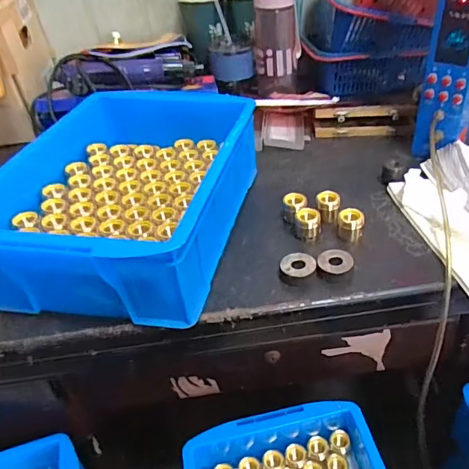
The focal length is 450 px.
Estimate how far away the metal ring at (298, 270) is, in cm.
51.6
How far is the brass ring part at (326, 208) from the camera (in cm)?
59.1
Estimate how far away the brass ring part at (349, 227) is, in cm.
55.9
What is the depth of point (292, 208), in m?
0.57
